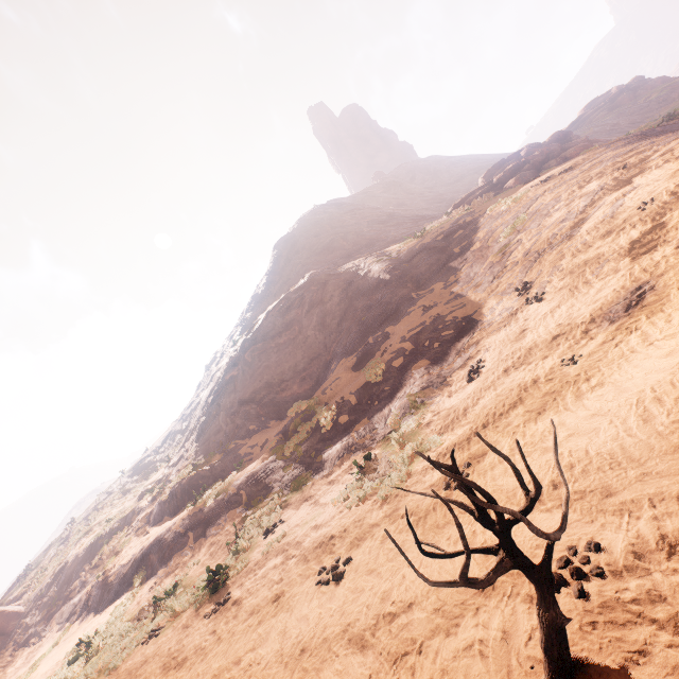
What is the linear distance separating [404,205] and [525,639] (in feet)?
174

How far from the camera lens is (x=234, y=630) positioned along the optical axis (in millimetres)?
6664

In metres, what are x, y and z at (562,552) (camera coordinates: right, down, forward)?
(2.36, 2.25, 3.58)

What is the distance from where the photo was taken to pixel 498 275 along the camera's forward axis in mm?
12734

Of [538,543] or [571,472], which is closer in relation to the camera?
[538,543]

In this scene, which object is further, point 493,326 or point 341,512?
point 493,326

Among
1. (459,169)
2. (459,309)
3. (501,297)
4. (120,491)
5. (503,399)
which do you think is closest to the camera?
(503,399)

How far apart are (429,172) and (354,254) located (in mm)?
44589

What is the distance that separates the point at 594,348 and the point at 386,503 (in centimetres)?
518

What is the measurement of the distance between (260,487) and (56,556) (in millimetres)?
29872

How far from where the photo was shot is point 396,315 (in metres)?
16.8

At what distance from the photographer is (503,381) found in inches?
324

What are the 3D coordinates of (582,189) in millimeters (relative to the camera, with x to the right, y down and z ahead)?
(8567, -5282, 11945)

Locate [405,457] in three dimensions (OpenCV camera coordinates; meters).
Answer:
(1.69, 3.02, 8.66)

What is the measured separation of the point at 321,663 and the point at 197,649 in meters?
4.33

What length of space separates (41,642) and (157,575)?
11954 millimetres

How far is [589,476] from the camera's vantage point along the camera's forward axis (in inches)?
166

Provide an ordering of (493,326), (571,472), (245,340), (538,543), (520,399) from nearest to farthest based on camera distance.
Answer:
(538,543) → (571,472) → (520,399) → (493,326) → (245,340)

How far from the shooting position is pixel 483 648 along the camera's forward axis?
3.20 m

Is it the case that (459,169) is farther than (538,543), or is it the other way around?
(459,169)

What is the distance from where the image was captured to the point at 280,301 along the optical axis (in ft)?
85.0

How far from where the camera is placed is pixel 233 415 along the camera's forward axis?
70.9 feet

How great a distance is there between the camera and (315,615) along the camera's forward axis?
17.6 feet
